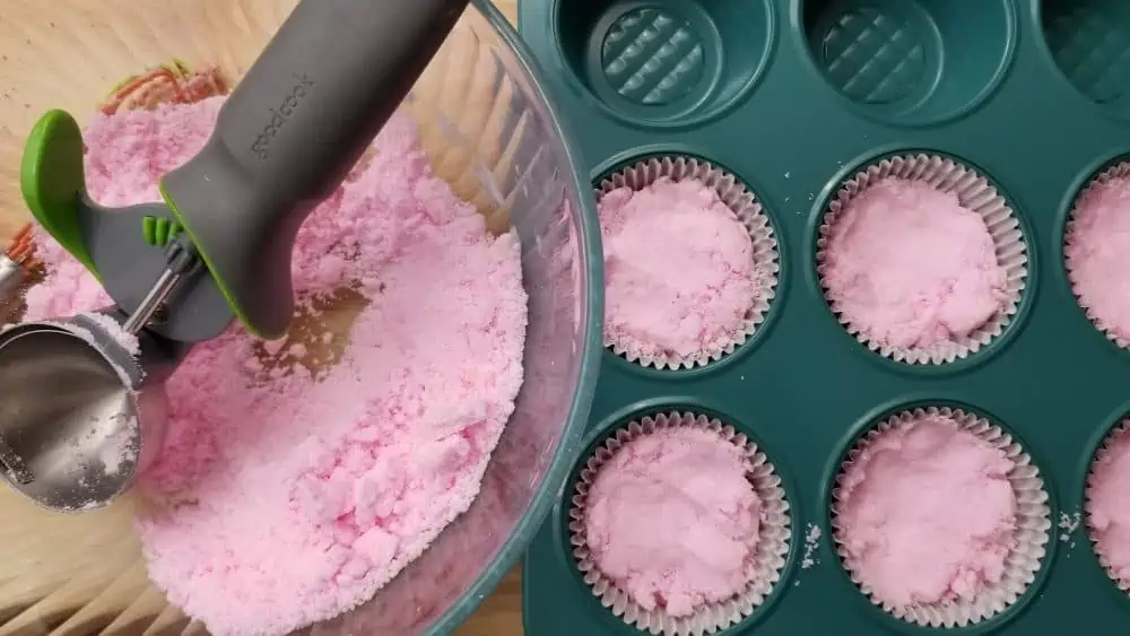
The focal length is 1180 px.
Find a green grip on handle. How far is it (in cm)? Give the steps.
Position in the image: (55, 182)
Edge pixels: (44, 114), (94, 275)
Size in the image = sqrt((94 - 44)**2 + (275 - 114)**2) = 169 px
Real size ~ 4.3 cm
Distance from the camera = focal length * real size / size in the image = 1180 * 4.3 / 169 = 30.0 cm
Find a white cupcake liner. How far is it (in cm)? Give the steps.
Position in the image: (1024, 526)
Edge pixels: (954, 409), (979, 621)
Size in the image = sqrt((979 - 954)**2 + (621 - 409)**2) = 213 px
Real size ~ 6.7 cm
Distance from the camera = focal length * real size / size in the image = 1180 * 6.7 / 213 = 37.1 cm
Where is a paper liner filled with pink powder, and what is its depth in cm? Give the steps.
Position in the image: (940, 517)
Edge pixels: (870, 432), (1010, 603)
Size in the image = sqrt((1010 - 870)**2 + (603 - 432)**2) = 221 px
Real size ~ 7.0 cm
Distance from the camera = focal length * real size / size in the image = 1180 * 7.0 / 221 = 37.4 cm
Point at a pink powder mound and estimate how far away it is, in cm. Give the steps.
Position in the image: (913, 266)
Edge pixels: (832, 227), (1004, 308)
Size in the image = sqrt((1004 - 832)**2 + (308 - 227)**2) = 190 px
Real size ~ 6.1 cm
Distance from the camera = focal length * real size / size in the image = 1180 * 6.1 / 190 = 37.9 cm
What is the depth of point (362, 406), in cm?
33.3
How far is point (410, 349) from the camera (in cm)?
33.6
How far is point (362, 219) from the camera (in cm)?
34.1
